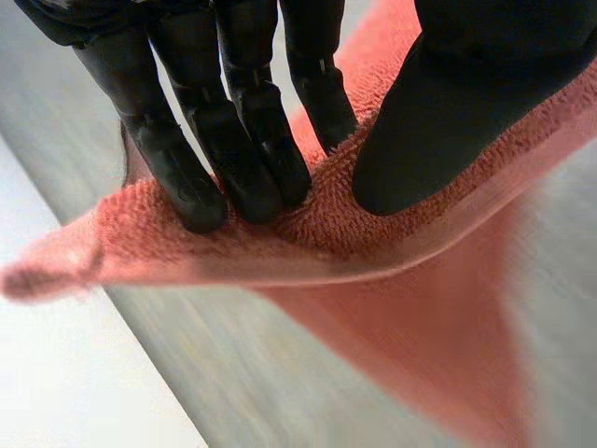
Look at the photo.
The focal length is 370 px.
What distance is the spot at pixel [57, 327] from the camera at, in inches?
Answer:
roughly 23.6 inches
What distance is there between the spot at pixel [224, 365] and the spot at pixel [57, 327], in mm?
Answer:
roughly 283 millimeters
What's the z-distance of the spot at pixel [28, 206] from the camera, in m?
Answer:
roughly 0.733 meters
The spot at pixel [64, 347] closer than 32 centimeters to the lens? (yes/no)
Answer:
no
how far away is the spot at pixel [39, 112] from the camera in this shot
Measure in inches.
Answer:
roughly 31.2 inches
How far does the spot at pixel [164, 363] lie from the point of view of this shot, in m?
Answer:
roughly 0.617 meters
